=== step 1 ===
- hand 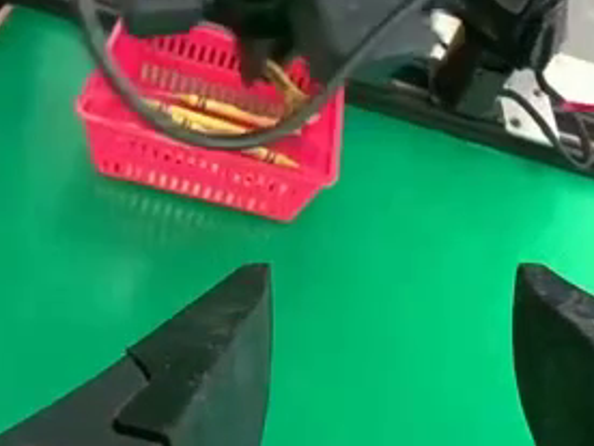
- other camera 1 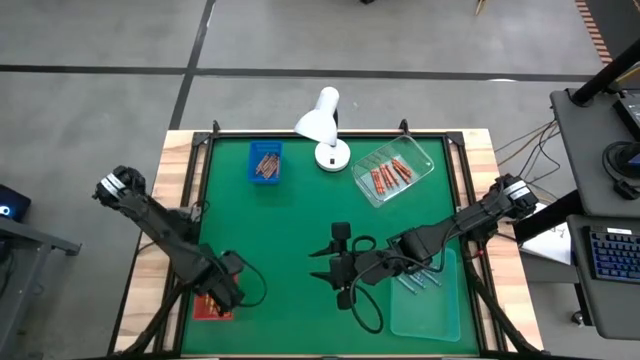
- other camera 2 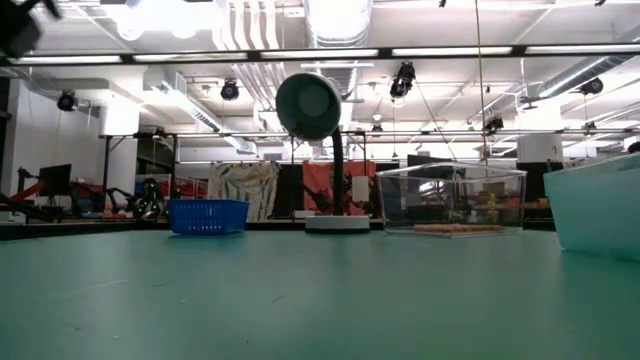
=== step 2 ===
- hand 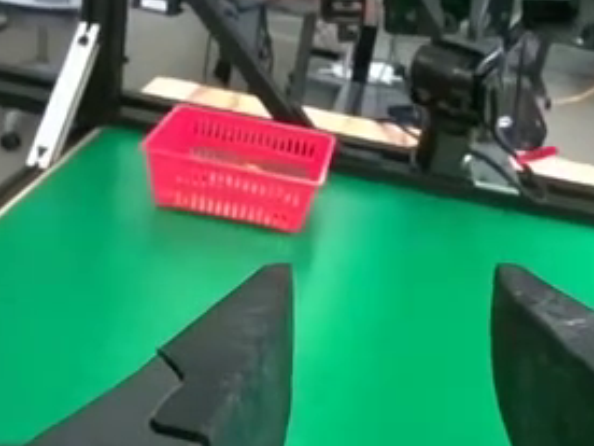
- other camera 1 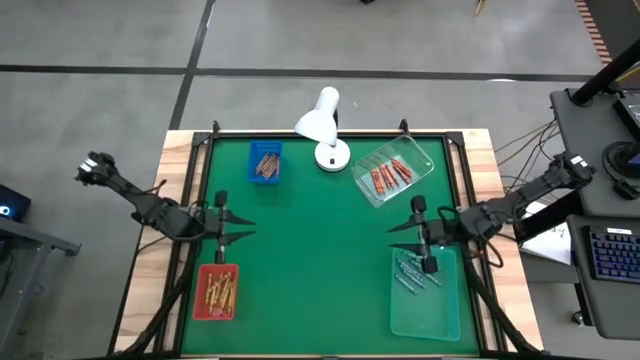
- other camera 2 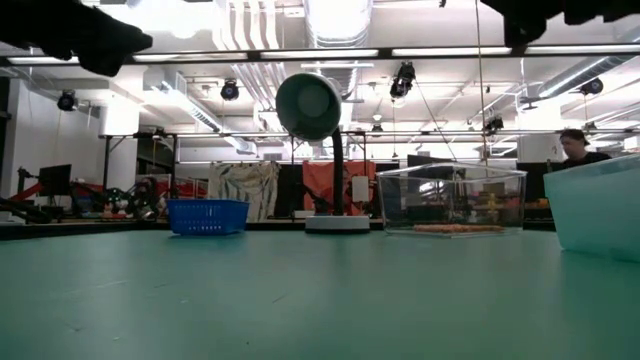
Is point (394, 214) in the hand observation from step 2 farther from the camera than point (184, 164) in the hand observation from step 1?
yes
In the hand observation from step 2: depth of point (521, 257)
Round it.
25 in
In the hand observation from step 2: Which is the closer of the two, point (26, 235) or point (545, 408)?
point (545, 408)
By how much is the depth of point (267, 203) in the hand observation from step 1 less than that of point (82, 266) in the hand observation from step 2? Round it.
3 in
